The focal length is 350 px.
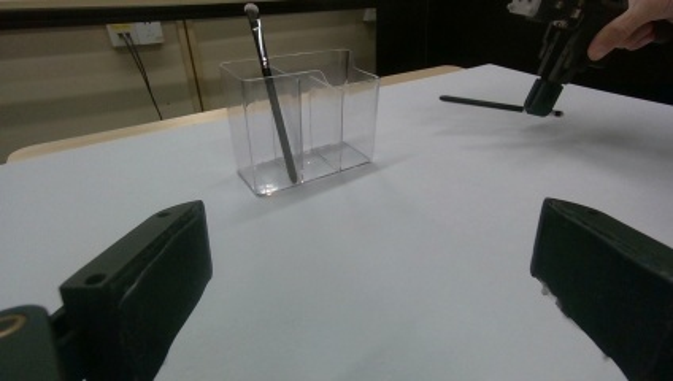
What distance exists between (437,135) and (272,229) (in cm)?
24.6

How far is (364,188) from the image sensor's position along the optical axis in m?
0.32

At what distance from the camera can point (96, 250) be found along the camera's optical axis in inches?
9.55

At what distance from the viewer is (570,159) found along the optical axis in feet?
1.21

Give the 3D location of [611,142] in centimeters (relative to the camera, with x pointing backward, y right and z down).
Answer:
(-40.4, 32.5, -5.8)

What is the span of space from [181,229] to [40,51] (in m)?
1.44

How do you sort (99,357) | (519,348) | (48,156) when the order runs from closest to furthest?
(99,357) < (519,348) < (48,156)

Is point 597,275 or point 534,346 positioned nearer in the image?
point 597,275

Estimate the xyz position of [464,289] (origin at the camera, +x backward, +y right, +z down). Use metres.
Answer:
(-0.217, 0.080, 0.063)

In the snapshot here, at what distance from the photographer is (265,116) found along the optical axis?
0.866ft

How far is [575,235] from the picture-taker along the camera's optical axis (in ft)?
0.25

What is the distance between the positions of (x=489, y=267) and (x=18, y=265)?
0.32 m

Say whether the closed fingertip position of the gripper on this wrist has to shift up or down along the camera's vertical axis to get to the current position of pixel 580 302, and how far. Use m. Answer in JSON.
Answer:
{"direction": "down", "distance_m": 0.017}

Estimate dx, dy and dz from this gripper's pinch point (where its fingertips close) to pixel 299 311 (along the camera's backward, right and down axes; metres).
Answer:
(-0.088, -0.032, 0.064)

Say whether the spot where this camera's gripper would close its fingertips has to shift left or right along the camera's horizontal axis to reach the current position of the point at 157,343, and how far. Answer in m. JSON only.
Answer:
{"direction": "left", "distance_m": 0.046}

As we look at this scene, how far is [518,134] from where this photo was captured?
422 mm

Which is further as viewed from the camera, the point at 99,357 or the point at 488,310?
the point at 488,310

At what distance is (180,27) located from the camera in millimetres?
1310

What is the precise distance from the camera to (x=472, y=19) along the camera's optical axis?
127.6 centimetres

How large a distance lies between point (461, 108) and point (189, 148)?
366mm

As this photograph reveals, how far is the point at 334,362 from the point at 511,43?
4.244 feet

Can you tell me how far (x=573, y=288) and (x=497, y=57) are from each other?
135.9cm

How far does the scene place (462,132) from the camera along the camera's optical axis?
0.42m

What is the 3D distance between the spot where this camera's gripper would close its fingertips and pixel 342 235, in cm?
14.8

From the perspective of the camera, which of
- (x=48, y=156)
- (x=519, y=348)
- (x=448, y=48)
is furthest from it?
(x=448, y=48)

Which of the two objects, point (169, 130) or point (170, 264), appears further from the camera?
point (169, 130)

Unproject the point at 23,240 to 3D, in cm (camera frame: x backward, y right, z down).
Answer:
(-25.0, -23.0, 3.6)
